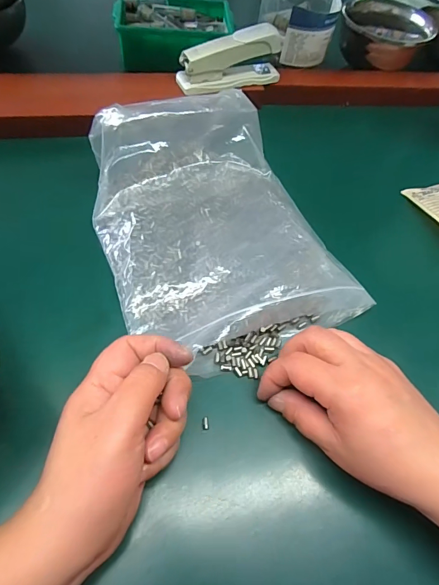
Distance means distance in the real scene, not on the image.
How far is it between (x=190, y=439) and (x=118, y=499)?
0.248 feet

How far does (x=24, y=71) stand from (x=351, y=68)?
462 millimetres

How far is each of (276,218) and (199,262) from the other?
92mm

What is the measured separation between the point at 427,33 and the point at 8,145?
55.8 cm

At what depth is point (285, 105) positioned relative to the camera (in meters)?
0.49

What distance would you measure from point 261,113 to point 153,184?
0.677ft

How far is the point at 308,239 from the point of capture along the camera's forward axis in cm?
35.1

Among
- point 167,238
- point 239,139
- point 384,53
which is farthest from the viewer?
point 384,53

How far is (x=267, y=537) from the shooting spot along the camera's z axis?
0.750ft

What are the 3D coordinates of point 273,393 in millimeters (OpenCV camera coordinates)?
(37, 69, 261)

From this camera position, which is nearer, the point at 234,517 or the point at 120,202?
the point at 234,517

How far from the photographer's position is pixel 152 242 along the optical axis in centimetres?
33.2

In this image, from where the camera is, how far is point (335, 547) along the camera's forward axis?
22.6 cm

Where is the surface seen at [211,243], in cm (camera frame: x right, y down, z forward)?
(-0.7, -4.4, 34.4)

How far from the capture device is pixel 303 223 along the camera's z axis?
1.185ft

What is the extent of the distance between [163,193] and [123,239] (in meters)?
0.07

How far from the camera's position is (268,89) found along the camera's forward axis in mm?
470

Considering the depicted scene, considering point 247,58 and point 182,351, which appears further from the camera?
point 247,58

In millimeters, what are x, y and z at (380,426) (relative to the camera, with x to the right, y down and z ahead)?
(89, 75, 212)

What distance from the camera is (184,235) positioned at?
345mm

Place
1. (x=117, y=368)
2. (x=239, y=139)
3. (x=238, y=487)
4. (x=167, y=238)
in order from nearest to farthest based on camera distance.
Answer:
(x=117, y=368), (x=238, y=487), (x=167, y=238), (x=239, y=139)

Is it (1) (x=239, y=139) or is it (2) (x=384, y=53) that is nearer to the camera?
(1) (x=239, y=139)

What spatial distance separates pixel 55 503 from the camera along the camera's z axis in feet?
0.57
